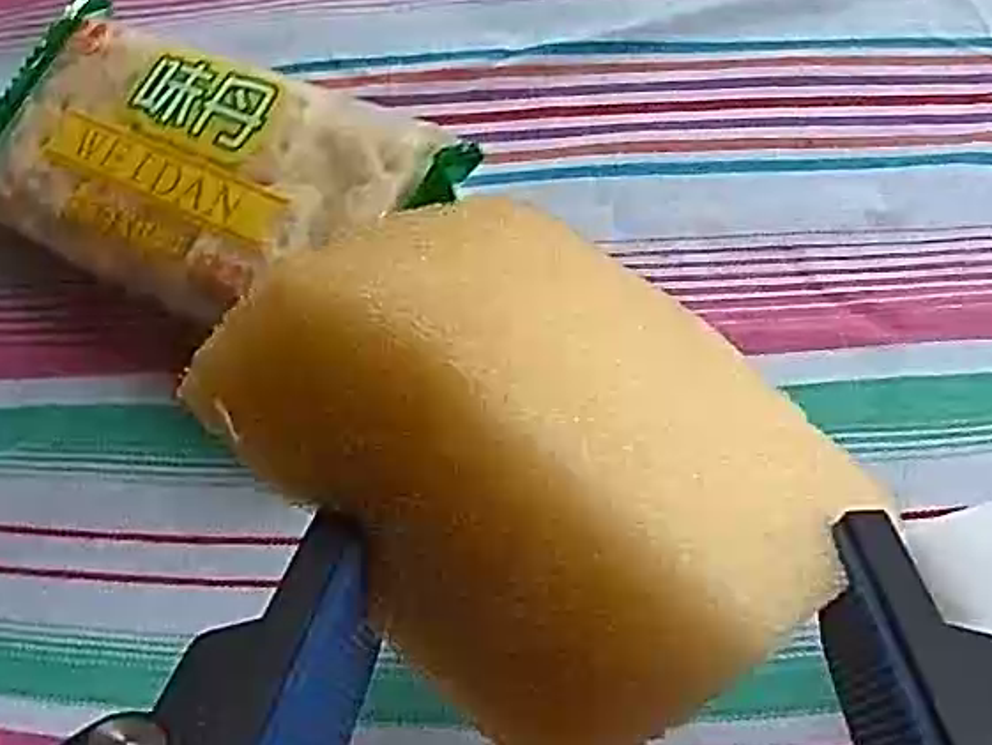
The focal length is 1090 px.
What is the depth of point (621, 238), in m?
0.205
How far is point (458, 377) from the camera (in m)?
0.105
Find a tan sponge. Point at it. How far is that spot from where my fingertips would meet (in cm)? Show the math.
Where the fingertips would meet: at (607, 545), depth ≈ 12.9 cm
Tan sponge: at (598, 512), depth ≈ 10.0 cm
Forward = object depth − fingertip depth = 10.0 − 12.9 = -2.9 cm
Right of the fingertips ≈ -0.1 cm
Down from the fingertips ≈ -1.2 cm
Distance = √(forward² + right² + down²) = √((-2.9)² + (-0.1)² + (-1.2)²) = 3.1 cm
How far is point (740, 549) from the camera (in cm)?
10.2
